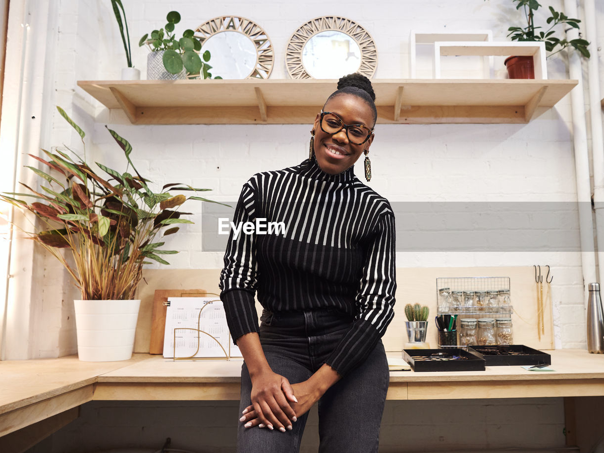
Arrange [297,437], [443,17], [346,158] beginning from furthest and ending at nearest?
1. [443,17]
2. [346,158]
3. [297,437]

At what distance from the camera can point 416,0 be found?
2.33m

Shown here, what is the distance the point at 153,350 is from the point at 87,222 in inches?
24.7

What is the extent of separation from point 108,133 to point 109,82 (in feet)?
1.00

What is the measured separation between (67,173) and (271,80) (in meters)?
0.95

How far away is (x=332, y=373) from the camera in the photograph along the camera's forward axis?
3.86 feet

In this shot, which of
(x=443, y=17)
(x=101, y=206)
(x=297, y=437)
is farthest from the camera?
(x=443, y=17)

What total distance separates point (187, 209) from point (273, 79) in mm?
726

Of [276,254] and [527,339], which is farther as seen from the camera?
[527,339]

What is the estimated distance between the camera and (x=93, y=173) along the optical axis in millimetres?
1854

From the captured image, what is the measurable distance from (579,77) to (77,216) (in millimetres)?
2314

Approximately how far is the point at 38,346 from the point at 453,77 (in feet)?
7.27

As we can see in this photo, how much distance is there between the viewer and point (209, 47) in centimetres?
226

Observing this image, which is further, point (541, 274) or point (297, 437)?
point (541, 274)

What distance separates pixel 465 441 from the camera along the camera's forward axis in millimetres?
2139

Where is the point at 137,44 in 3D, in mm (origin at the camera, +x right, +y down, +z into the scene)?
(-809, -898, 2313)

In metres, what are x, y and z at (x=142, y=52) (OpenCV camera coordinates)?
(-0.78, -0.86, 2.31)

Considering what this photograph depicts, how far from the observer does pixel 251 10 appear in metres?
2.32

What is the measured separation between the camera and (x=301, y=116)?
88.0 inches

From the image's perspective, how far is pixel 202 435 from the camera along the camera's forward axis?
7.08ft

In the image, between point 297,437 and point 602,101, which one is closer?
point 297,437

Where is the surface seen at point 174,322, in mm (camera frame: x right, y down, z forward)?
(-538, 406, 1976)

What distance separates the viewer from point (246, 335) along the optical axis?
121 cm
